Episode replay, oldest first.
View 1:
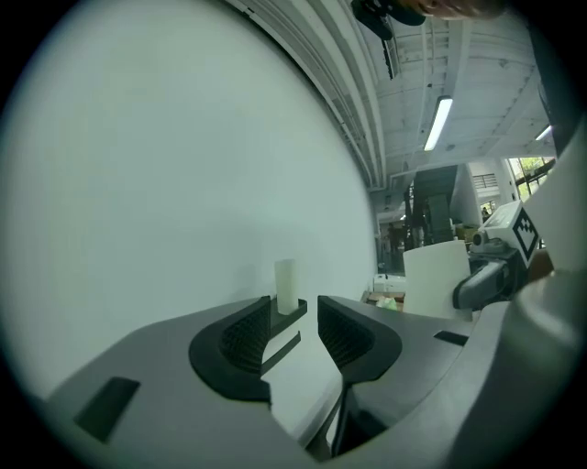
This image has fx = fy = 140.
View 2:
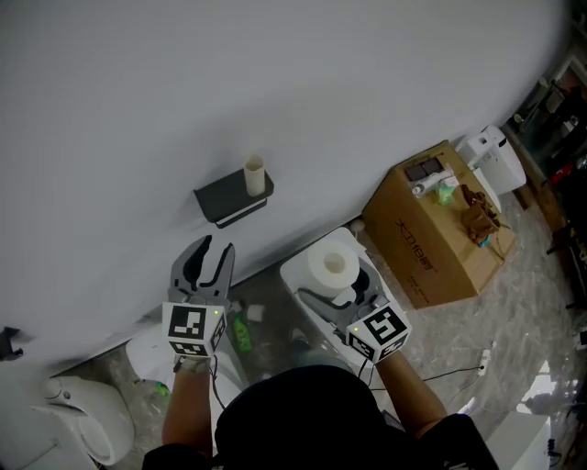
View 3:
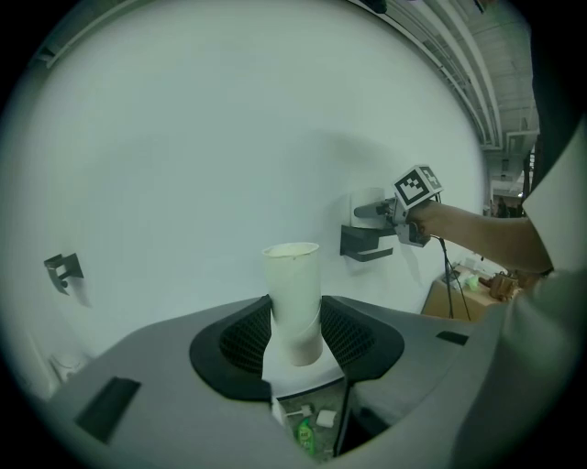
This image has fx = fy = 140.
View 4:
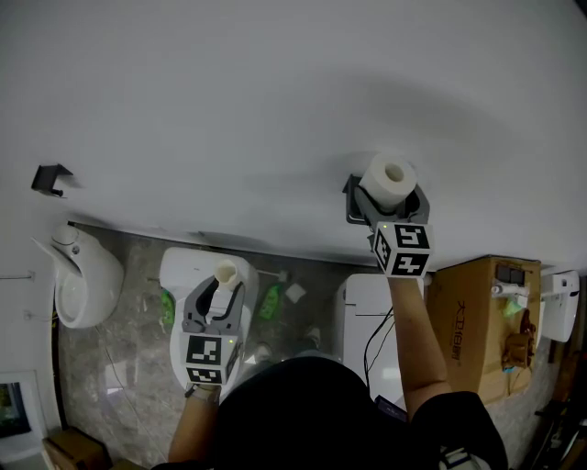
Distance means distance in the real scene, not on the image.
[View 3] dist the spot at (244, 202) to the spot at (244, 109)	24.0 cm.
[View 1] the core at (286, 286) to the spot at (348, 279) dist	77.4 cm.
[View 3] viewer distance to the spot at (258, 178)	31.0 cm.
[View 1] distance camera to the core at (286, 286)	23.7 cm.
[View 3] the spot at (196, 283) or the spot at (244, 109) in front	The spot at (244, 109).
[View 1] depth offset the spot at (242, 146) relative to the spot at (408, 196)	-380.9 cm.
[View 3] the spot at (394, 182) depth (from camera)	23.5 cm.
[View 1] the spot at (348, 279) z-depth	87.5 cm.
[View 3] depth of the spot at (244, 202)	31.3 cm.
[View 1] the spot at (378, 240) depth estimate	378.7 cm.
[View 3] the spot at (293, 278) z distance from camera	8.8 cm.
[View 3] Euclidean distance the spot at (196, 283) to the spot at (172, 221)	17.2 cm.
